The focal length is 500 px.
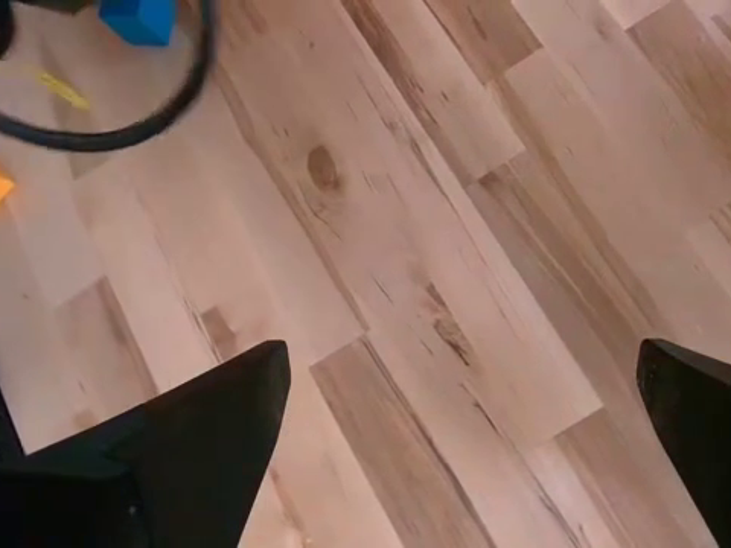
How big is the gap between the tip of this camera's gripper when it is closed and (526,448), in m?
0.179

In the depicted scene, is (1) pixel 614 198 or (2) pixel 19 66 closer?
(1) pixel 614 198

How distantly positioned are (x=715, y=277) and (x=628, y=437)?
98 mm

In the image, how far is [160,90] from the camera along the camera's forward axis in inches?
13.70

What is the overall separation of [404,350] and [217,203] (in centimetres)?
15.2

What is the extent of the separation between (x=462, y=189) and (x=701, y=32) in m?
0.167

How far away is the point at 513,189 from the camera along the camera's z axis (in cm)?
27.9

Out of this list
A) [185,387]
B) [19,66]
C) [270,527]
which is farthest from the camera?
[19,66]

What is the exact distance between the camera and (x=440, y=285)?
281mm

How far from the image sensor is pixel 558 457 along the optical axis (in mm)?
252

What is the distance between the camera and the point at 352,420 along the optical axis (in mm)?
282

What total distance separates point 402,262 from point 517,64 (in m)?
0.139

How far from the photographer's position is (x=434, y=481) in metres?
0.266

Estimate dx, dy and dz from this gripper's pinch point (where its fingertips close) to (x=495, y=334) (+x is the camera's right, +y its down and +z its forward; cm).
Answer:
(5.0, 1.5, 16.3)

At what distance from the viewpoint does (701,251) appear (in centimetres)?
24.9

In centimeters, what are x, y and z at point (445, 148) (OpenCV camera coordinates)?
(4.9, -7.5, 29.3)

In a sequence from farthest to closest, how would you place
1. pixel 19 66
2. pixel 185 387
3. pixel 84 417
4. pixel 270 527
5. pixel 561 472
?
pixel 19 66
pixel 84 417
pixel 270 527
pixel 561 472
pixel 185 387

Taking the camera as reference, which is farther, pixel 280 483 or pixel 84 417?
pixel 84 417

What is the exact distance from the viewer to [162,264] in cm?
32.7

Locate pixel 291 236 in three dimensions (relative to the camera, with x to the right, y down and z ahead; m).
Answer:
(-0.044, -0.023, 0.309)

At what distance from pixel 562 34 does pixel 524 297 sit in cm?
16.2

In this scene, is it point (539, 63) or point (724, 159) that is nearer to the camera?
point (724, 159)

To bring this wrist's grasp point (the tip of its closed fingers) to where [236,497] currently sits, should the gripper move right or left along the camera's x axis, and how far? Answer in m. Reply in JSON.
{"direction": "left", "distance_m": 0.045}

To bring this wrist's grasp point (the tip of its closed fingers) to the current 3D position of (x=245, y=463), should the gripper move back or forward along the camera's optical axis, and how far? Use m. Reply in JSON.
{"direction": "back", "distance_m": 0.017}

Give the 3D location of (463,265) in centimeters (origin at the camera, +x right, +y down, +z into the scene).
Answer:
(5.7, -0.5, 28.0)

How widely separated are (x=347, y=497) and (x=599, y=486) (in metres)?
0.136

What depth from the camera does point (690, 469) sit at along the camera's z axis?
0.272ft
